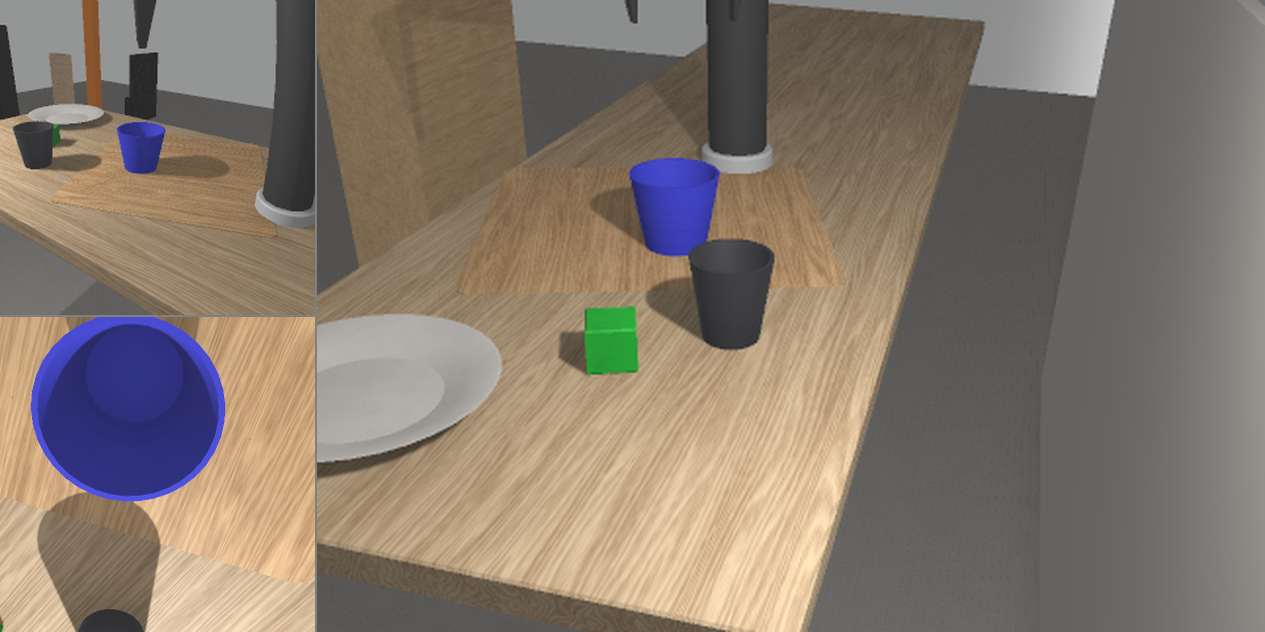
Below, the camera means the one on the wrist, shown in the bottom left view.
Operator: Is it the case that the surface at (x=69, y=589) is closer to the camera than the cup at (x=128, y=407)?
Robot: No.
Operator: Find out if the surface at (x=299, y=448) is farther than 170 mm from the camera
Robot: Yes.
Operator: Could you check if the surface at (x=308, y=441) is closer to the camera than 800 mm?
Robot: Yes.
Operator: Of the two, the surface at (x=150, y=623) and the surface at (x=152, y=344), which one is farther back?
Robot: Probably the surface at (x=150, y=623).
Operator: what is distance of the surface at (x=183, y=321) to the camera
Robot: Roughly 312 mm.
